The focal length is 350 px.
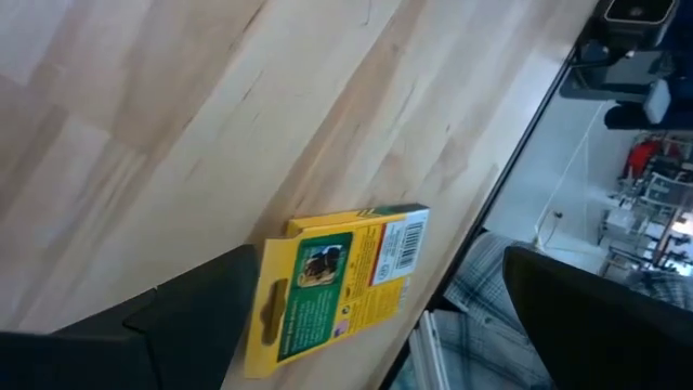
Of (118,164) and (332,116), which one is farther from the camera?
(332,116)

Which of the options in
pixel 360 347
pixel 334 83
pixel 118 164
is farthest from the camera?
pixel 360 347

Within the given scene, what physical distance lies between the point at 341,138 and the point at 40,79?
4.11 inches

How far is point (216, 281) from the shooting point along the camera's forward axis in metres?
0.081

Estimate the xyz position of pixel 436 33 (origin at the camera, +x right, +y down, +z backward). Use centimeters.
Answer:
(4.6, -8.7, -18.3)

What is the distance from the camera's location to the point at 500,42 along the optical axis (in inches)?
9.23

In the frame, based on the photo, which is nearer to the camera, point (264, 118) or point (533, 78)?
point (264, 118)

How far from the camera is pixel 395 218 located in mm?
192

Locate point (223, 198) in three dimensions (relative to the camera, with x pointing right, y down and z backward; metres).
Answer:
(-0.046, 0.000, -0.129)

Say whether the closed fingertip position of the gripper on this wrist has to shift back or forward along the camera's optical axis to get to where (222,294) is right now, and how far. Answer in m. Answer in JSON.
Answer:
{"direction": "back", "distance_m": 0.026}

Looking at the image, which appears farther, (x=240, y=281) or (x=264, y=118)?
(x=264, y=118)

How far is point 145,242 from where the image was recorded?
114 mm

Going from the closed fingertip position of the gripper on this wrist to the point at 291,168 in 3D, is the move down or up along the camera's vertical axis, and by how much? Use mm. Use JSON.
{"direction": "up", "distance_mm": 31}

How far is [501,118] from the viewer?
27.3 cm

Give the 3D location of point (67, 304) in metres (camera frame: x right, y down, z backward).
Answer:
(-0.085, 0.032, -0.104)

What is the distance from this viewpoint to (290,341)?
16.4cm

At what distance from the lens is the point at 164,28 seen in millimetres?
98

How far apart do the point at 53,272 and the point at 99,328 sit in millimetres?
58

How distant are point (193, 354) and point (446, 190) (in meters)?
0.206

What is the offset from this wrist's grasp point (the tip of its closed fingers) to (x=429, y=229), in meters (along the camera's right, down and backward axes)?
(0.046, 0.003, -0.137)

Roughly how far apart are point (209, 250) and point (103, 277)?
34 mm

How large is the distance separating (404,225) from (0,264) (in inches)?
6.49

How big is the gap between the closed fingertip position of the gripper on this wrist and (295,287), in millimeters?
60

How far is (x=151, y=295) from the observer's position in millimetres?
72

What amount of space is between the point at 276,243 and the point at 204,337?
0.064m

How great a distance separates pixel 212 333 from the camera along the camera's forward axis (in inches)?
3.14

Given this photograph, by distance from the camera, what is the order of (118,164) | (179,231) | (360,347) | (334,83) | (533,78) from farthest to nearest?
(533,78)
(360,347)
(334,83)
(179,231)
(118,164)
